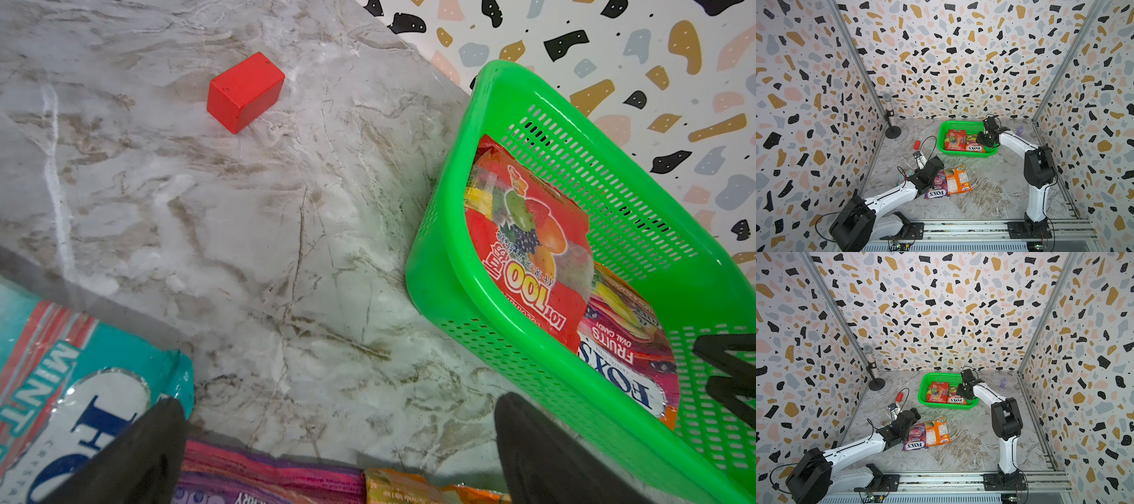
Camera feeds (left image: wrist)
What advance is still needed to bring the fingertips level with the teal bag at pixel (12, 378)?
Answer:
2.6 cm
Would lining up on the teal bag at pixel (12, 378) mean heading right?
Answer:
Nope
